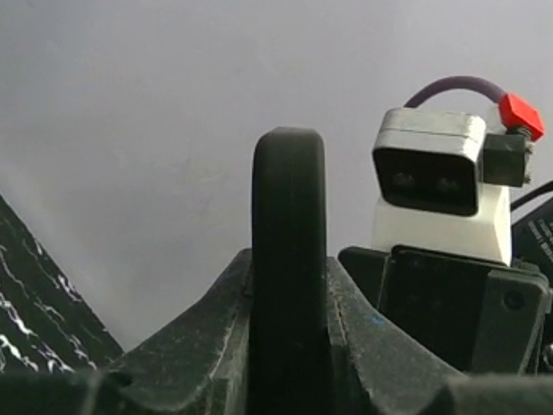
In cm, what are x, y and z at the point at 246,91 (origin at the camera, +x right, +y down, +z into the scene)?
(-3.2, -12.8, 68.3)

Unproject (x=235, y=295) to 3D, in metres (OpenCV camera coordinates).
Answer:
(-0.007, 0.016, 0.112)

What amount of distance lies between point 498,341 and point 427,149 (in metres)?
0.076

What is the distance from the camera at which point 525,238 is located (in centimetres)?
30.6

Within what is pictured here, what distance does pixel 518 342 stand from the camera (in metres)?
0.226

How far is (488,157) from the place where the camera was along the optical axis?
23.6 centimetres

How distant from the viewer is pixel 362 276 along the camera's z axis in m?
0.252

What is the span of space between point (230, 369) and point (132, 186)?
2.199ft

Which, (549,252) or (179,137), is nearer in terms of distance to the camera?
(549,252)

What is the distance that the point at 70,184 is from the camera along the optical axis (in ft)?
2.413

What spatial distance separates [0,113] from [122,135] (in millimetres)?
143

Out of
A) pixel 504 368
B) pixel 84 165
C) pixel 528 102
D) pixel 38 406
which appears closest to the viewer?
pixel 38 406

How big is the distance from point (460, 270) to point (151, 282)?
580 mm

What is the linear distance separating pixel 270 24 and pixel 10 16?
0.946 ft

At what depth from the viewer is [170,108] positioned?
0.697 meters

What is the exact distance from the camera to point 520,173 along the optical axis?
236mm

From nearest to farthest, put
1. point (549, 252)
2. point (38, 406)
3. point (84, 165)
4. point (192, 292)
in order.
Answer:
point (38, 406) → point (549, 252) → point (84, 165) → point (192, 292)

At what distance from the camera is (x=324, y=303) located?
0.105 metres

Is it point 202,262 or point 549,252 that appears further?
point 202,262

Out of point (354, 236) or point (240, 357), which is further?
point (354, 236)

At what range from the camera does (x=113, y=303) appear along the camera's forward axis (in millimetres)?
780

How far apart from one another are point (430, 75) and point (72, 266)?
1.552 feet

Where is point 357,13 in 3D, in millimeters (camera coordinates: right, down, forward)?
(85, -203, 642)
